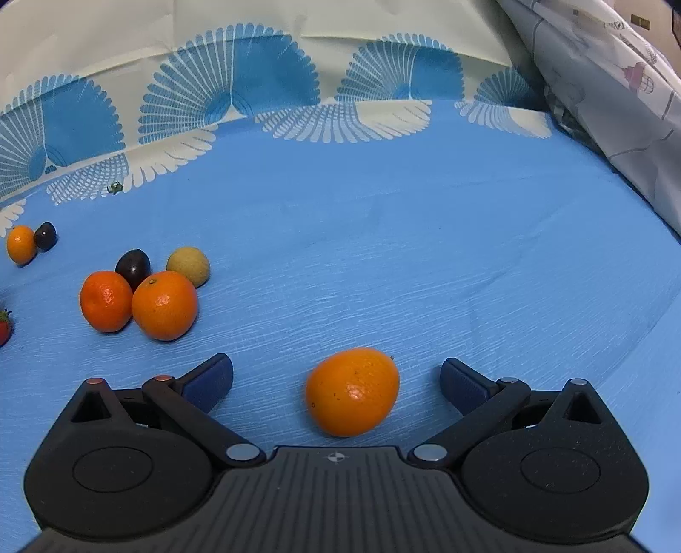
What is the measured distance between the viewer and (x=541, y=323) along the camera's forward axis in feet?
0.542

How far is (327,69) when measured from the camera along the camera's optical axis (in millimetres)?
396

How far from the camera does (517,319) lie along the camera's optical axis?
0.167 meters

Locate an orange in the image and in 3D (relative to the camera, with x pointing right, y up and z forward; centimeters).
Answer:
[352,391], at (0.6, -3.9, 11.3)

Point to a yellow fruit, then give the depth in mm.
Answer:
(190,266), 177 mm

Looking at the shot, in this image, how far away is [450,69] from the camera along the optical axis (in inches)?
18.21

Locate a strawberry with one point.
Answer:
(4, 328)

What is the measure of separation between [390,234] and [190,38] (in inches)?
15.65

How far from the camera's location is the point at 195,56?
323mm

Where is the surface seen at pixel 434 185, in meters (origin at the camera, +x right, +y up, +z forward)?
(0.088, 0.091, 0.272)

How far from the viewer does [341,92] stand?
1.404 ft

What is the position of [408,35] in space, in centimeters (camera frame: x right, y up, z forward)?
(11.9, 41.9, 40.1)

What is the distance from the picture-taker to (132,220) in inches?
9.33

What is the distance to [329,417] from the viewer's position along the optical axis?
0.114m

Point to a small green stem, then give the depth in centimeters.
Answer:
(115, 187), 27.8 centimeters

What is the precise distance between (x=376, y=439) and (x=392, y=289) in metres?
0.087

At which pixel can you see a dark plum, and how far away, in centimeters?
(133, 267), 17.8 centimeters

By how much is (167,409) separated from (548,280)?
232mm

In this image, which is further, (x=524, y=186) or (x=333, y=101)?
(x=333, y=101)

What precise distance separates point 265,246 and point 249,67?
0.325 meters

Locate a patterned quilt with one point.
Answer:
[617, 85]

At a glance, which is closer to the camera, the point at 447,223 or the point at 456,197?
the point at 447,223
